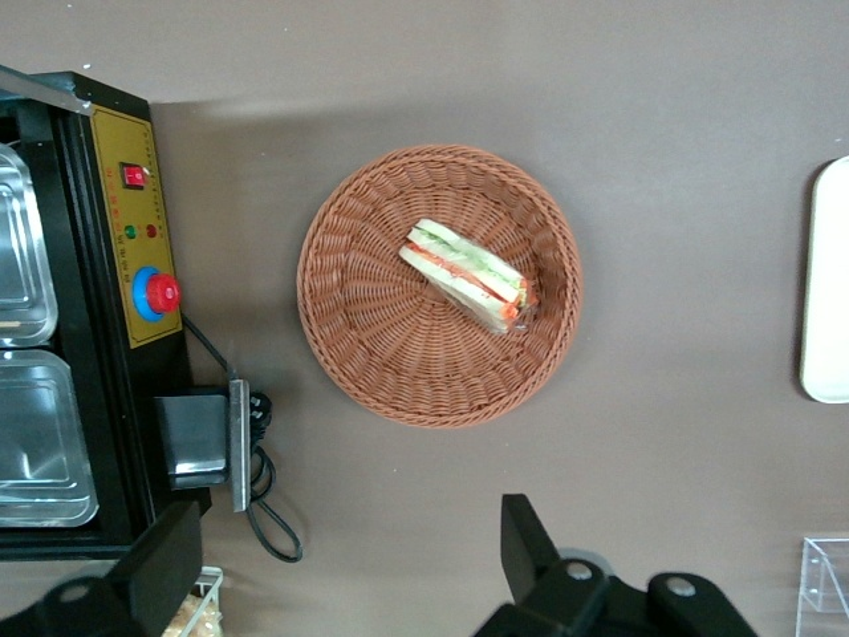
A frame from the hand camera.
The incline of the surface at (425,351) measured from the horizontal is 2 deg.
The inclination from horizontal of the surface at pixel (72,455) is 7 deg.
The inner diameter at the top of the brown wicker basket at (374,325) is 27.2 cm.
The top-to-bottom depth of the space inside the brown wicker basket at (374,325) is 4.6 cm.
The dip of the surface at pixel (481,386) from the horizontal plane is 51 deg.
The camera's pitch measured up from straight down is 11 deg.
